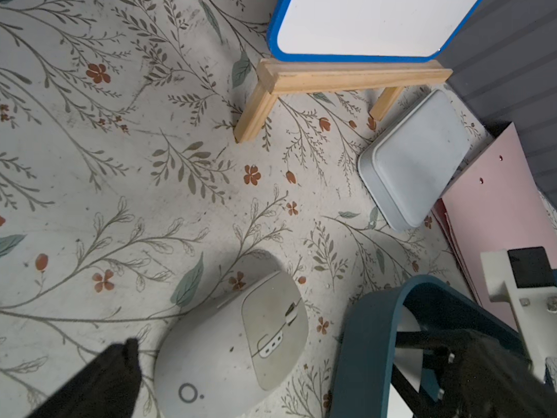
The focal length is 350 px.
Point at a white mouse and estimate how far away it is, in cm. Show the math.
Pixel: (230, 351)
Endpoints: (154, 387), (308, 321)
Size in the image = sqrt((308 - 154)^2 + (387 - 321)^2) = 168 px
True size: about 10.3 cm
Depth = focal length * true size / size in the image = 350 * 10.3 / 168 = 21.5 cm
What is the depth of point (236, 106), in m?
0.295
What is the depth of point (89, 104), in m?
0.227
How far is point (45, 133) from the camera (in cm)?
20.8
